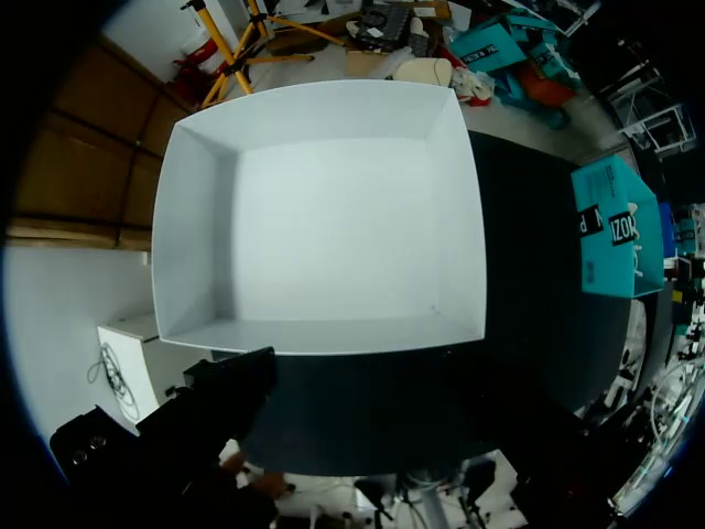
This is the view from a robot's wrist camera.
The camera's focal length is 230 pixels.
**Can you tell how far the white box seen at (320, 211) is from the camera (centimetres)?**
33.9cm.

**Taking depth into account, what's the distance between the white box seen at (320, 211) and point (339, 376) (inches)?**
10.2in.

